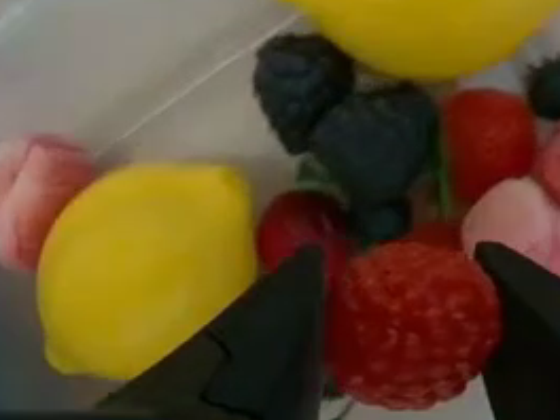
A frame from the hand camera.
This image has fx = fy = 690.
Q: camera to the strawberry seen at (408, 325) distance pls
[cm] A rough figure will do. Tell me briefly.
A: The strawberry seen at (408, 325) lies at roughly 9 cm from the camera.
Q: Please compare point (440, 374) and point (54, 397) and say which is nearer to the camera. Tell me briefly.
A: In the depth comparison of point (440, 374) and point (54, 397), the closer one is point (440, 374).
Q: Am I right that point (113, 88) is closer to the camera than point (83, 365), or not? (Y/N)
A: N
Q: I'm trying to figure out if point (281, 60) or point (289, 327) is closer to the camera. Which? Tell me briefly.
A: Measured from the camera, the closer of point (281, 60) and point (289, 327) is point (289, 327).
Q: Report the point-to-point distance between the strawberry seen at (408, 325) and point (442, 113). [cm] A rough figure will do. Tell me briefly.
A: The real-world distance between the strawberry seen at (408, 325) and point (442, 113) is approximately 8 cm.
